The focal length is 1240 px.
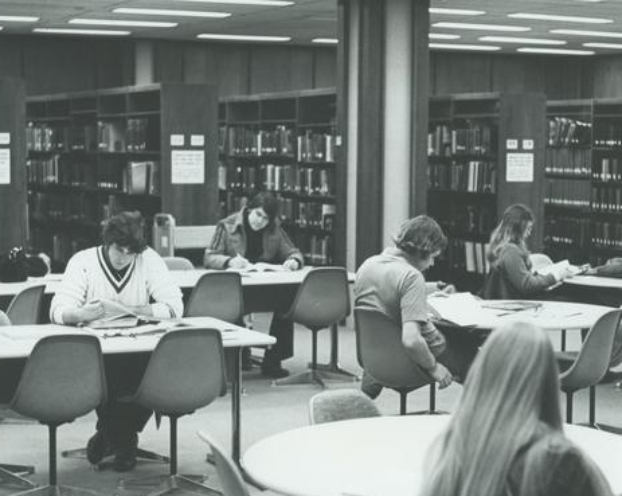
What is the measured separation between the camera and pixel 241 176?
1350cm

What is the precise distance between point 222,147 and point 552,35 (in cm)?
418

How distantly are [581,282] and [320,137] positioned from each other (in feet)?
13.3

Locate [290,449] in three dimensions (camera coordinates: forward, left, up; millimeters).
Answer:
(3819, 62, -618)

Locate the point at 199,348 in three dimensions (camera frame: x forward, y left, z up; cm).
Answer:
(555, 50, -45)

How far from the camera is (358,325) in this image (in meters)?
6.47

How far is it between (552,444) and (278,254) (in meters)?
6.50

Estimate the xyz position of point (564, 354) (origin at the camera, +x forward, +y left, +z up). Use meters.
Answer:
(7.10, -1.45, -0.61)

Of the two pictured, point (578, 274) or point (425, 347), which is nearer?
point (425, 347)

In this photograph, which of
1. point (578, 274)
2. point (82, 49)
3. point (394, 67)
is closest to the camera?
point (578, 274)

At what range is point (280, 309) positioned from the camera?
8.52m

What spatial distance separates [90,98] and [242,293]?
6273 millimetres

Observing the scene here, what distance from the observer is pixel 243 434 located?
278 inches

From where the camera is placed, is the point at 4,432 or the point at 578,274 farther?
the point at 578,274

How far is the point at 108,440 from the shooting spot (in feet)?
20.4

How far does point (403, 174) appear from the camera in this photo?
35.2 ft

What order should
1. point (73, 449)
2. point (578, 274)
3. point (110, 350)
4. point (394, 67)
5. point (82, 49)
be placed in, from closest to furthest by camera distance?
1. point (110, 350)
2. point (73, 449)
3. point (578, 274)
4. point (394, 67)
5. point (82, 49)

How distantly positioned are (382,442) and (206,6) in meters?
8.34

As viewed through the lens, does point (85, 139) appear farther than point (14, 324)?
Yes

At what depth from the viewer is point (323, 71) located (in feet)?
54.5

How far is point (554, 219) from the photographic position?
1272 centimetres

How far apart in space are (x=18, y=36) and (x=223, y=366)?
10.4 m

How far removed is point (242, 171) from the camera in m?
13.5
